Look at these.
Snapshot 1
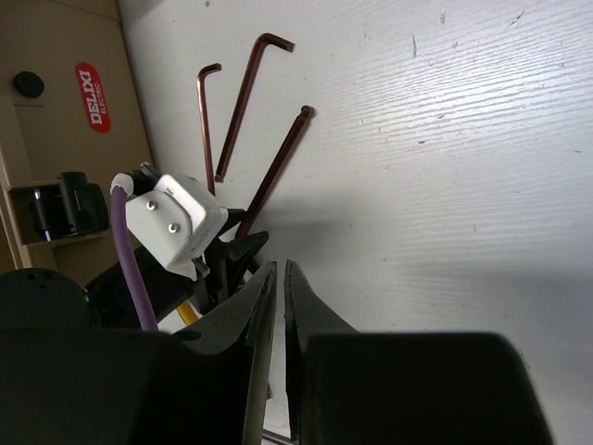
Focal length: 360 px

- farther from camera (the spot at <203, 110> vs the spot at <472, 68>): The spot at <203, 110>
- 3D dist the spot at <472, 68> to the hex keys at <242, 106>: 8.2 inches
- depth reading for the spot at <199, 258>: 10.1 inches
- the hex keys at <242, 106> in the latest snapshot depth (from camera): 14.2 inches
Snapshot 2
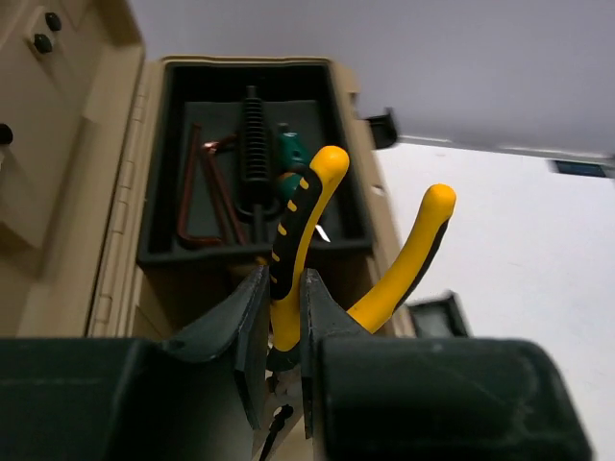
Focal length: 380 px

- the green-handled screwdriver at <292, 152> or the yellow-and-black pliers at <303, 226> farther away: The green-handled screwdriver
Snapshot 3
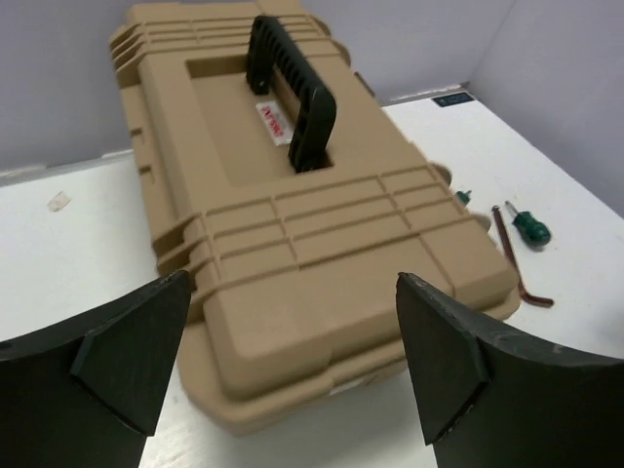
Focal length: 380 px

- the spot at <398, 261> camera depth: 9.6 inches
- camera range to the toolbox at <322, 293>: 8.8 inches
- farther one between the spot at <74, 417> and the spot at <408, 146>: The spot at <408, 146>
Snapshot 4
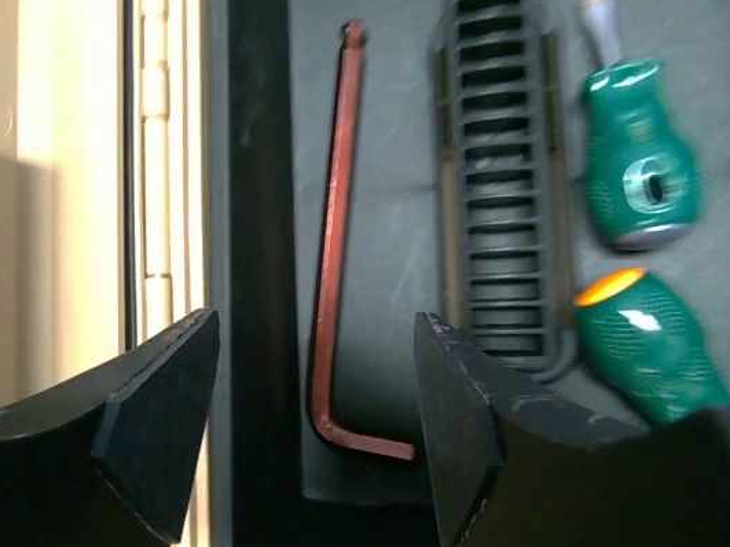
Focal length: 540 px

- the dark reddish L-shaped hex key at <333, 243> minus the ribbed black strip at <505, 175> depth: 2.4 inches
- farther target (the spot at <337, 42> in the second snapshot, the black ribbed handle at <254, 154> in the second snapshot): The spot at <337, 42> in the second snapshot
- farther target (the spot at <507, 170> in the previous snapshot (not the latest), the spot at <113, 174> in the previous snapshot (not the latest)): The spot at <507, 170> in the previous snapshot (not the latest)
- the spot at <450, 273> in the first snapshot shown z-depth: 10.9 inches
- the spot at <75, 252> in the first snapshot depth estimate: 13.7 inches
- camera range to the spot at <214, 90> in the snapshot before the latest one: 14.1 inches
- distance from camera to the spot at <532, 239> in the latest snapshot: 6.4 inches
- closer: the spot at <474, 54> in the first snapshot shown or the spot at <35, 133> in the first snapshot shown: The spot at <474, 54> in the first snapshot shown
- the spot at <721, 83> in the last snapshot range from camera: 7.5 inches
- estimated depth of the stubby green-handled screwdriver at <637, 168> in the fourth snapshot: 6.8 inches
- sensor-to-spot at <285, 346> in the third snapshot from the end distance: 5.7 inches
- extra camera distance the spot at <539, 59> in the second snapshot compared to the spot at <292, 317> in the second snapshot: 16.5 inches
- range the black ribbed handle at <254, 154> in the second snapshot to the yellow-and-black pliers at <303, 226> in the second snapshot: 10.3 inches
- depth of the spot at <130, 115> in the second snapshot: 15.1 inches
